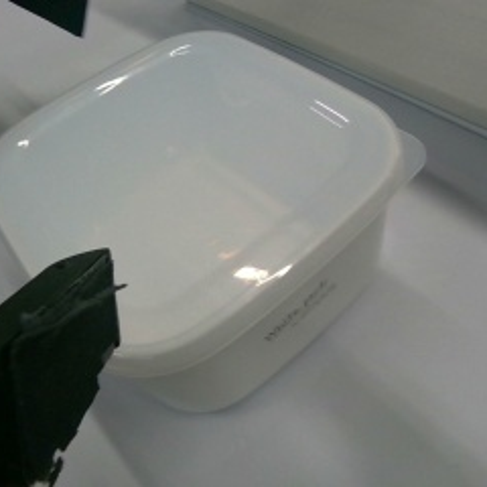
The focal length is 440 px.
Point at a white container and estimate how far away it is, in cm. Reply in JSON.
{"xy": [201, 126], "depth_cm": 15.1}
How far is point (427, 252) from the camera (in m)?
0.181
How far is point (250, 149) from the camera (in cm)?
14.1
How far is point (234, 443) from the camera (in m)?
0.150
